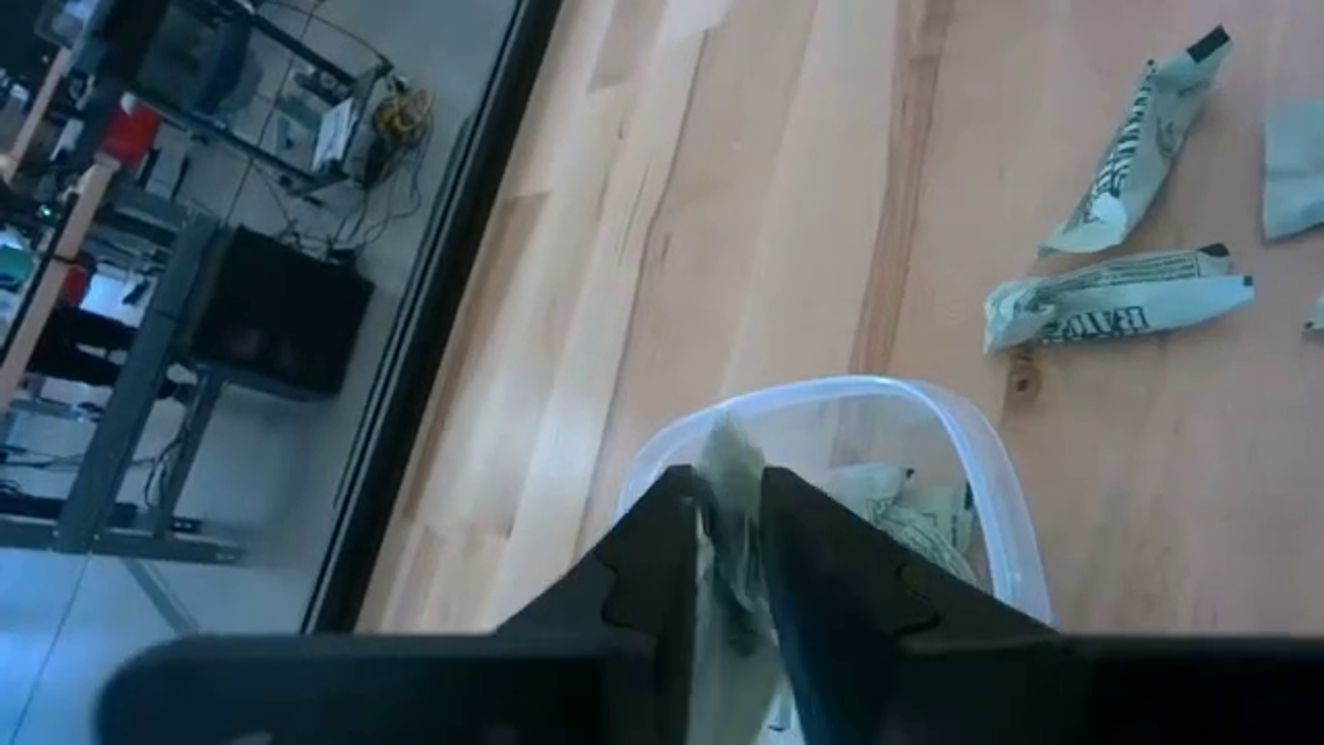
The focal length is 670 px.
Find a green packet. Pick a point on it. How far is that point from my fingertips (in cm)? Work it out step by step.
Where the fingertips would meet: at (730, 496), depth: about 11.0 cm
Green packet: at (1174, 83), depth: about 15.2 cm
Forward = object depth - fingertip depth = 15.2 - 11.0 = 4.2 cm
Right of the fingertips: about 10.6 cm
Down from the fingertips: about -8.7 cm
Distance = sqrt(forward^2 + right^2 + down^2) = sqrt(4.2^2 + 10.6^2 + (-8.7)^2) = 14.3 cm
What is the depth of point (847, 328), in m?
0.202
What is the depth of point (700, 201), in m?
0.260
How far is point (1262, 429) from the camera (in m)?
0.133
